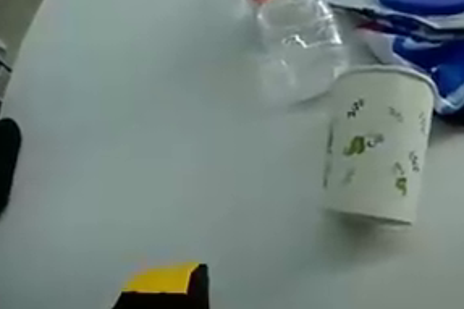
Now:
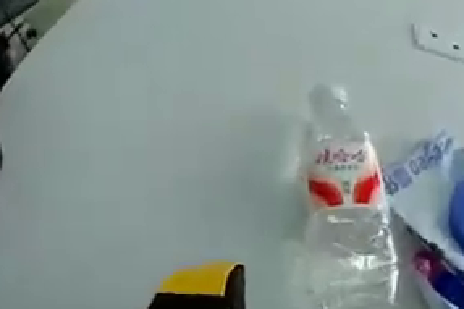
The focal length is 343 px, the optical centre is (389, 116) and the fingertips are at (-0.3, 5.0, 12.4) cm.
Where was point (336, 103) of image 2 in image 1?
out of view
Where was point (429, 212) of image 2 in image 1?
out of view
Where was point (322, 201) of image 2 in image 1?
out of view
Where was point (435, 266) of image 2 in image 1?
[375, 27]
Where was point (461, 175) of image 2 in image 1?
out of view
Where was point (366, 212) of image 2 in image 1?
out of view
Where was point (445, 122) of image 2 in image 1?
out of view
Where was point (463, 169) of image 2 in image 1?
out of view
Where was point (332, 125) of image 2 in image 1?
out of view
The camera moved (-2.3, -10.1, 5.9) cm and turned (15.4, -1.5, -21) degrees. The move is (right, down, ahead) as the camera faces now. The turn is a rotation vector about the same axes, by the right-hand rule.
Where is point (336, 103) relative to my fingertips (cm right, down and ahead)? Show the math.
Same point in image 1: out of view, so can't triangulate
Estimated depth ≈ 26.3 cm
Right of the camera = (x − centre x) × depth / focal length = (336 − 389) × 26.3 / 343 = -4.1 cm
Down from the camera = (y − centre y) × depth / focal length = (103 − 116) × 26.3 / 343 = -1.0 cm
From the fingertips = (right, down, depth) − fingertips = (-4.1, -1.0, 26.3) − (-0.3, 5.0, 12.4) = (-3.8, -6.0, 13.9) cm
Between the fingers? no
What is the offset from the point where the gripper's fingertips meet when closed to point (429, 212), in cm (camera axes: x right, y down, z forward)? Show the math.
Same point in image 1: out of view, so can't triangulate
Estimated depth ≈ 25.4 cm
Right of the camera ≈ 3.0 cm
Down from the camera ≈ 7.4 cm
From the fingertips = (right, down, depth) − fingertips = (3.0, 7.4, 25.4) − (-0.3, 5.0, 12.4) = (3.3, 2.4, 13.0) cm
Between the fingers? no
